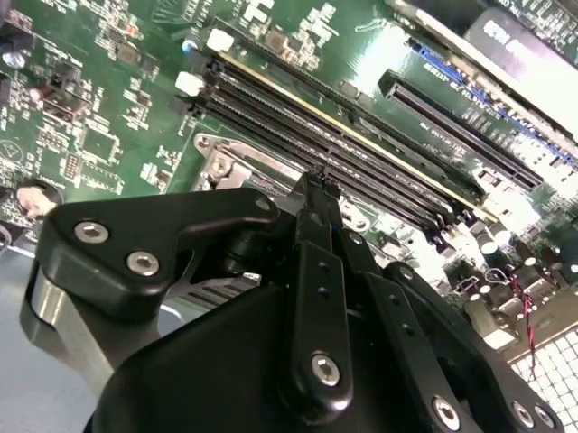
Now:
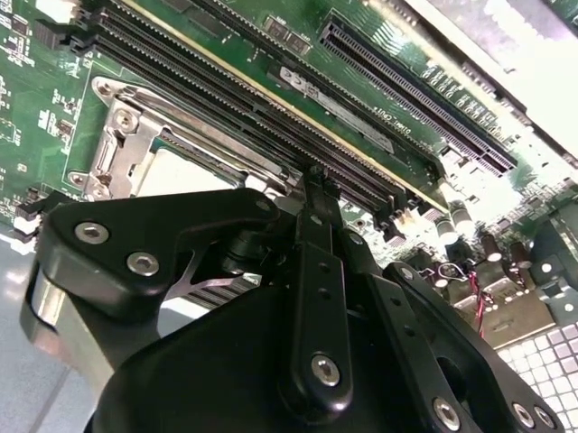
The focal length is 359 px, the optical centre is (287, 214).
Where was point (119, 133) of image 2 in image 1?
[211, 178]
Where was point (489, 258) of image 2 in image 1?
[526, 262]
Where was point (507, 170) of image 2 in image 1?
[535, 185]
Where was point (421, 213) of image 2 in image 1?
[469, 226]
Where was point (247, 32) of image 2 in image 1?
[328, 93]
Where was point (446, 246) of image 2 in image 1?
[486, 256]
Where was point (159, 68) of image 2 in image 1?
[253, 123]
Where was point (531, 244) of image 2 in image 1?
[557, 249]
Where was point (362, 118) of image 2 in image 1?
[419, 153]
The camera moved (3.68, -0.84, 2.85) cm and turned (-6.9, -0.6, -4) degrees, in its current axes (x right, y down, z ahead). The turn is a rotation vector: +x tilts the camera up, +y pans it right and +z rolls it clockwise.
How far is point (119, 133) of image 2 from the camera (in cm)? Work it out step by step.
Match in image 1: (211, 178)
Lens distortion: small
With the camera's turn undone = (211, 178) rotated by (6.9, 0.6, 4) degrees = (218, 129)
Shift in x = 218 − 119 = 99 px
Pixels from centre = 218 − 287 = -69 px
Depth = (focal length × move right − pixels from centre × move ahead) ÷ shift = (359 × 3.68 − (-69) × 2.85) ÷ 99 = (1321.12 − (-196.65)) ÷ 99 = 1517.77 ÷ 99 = 15.3 cm
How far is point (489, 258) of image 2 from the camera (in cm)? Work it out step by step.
Match in image 1: (526, 262)
Lens distortion: small
With the camera's turn undone = (526, 262) rotated by (6.9, 0.6, 4) degrees = (526, 235)
Shift in x = 526 − 489 = 37 px
Pixels from centre = 526 − 287 = 239 px
Depth = (focal length × move right − pixels from centre × move ahead) ÷ shift = (359 × 3.68 − 239 × 2.85) ÷ 37 = (1321.12 − 681.15) ÷ 37 = 639.97 ÷ 37 = 17.3 cm
